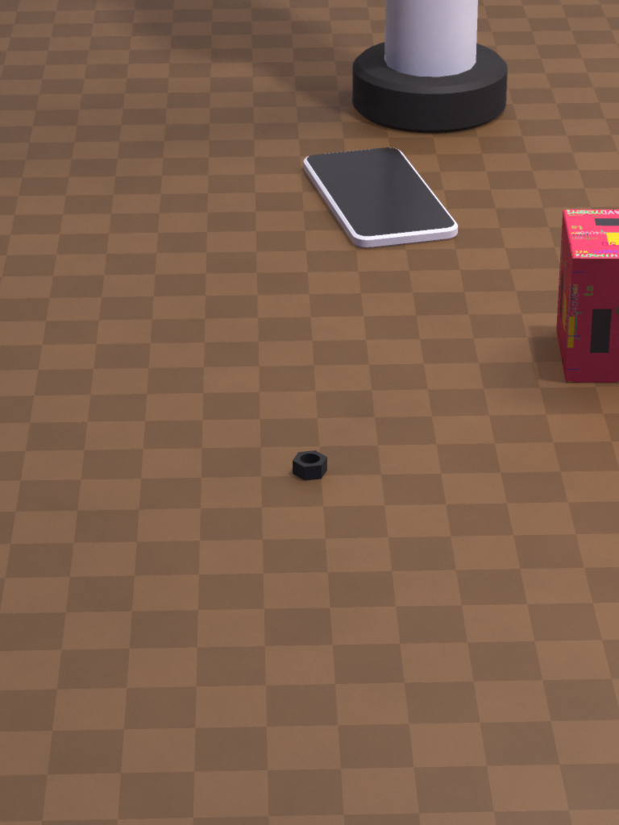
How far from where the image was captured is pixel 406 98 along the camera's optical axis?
1.637 metres

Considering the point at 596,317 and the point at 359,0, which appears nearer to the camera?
the point at 596,317

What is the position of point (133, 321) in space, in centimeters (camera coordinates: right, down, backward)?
(-10.5, -5.4, -138.7)

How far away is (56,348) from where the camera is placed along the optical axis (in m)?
1.357

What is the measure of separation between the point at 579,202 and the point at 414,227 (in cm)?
12.6

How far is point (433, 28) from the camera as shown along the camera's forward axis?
163.4cm

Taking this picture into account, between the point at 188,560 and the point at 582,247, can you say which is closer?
the point at 188,560

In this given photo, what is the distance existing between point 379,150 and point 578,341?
0.344 metres

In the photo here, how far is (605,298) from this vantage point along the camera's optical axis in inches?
50.84

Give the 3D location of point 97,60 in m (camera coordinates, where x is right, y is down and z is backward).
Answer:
(-0.162, -0.270, -1.784)

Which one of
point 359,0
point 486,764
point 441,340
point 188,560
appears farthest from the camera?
point 359,0

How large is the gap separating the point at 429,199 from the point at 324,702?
1.817ft

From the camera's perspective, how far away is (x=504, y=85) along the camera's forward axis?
1670 mm

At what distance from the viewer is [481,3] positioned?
189.9 cm

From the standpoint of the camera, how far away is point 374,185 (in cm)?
154.7

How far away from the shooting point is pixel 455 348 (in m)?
1.356

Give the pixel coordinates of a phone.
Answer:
(380,198)

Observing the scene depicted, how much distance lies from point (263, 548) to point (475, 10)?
2.027 ft
